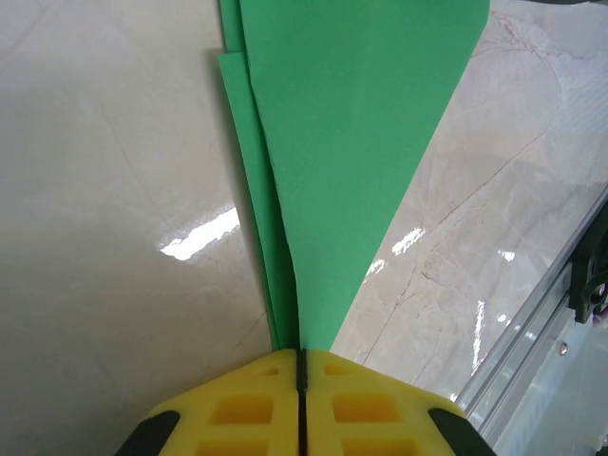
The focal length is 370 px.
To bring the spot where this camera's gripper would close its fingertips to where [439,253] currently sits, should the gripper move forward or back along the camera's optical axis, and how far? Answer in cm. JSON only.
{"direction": "forward", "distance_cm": 4.0}

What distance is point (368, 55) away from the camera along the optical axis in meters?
0.09

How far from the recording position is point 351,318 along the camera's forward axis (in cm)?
10.7

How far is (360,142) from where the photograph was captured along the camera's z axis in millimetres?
90

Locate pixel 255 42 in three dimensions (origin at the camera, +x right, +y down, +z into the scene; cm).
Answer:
(-0.8, -3.4, 6.8)

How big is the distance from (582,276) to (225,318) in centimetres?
28.6

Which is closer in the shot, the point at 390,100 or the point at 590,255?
the point at 390,100

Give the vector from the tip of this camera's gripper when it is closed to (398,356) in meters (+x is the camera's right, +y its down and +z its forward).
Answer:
(0.034, 0.009, 0.036)

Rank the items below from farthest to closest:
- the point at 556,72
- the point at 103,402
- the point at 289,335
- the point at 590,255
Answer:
the point at 590,255 > the point at 556,72 > the point at 289,335 > the point at 103,402

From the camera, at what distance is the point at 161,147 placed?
63 millimetres

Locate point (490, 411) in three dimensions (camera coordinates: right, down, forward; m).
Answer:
(0.109, 0.103, 0.209)

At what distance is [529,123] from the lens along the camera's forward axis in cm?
16.3

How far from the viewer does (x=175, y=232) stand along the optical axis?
67mm

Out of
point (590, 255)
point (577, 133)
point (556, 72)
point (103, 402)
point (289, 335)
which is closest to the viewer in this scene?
point (103, 402)

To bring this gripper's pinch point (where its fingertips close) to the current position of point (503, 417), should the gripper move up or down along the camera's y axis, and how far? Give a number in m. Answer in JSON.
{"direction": "down", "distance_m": 0.081}

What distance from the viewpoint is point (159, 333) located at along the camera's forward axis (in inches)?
2.73

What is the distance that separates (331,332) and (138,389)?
1.94 inches

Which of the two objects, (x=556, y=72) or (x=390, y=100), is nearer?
(x=390, y=100)

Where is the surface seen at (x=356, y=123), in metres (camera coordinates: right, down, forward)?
(0.014, -0.025, 0.088)

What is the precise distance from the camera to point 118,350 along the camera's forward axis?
0.213 feet

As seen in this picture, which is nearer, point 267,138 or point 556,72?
point 267,138

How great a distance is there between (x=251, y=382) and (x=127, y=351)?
0.93 inches

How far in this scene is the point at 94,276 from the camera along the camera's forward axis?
2.36 inches

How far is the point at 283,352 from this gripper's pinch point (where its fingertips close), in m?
0.01

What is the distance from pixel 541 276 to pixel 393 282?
0.517ft

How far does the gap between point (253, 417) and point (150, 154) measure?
0.170 feet
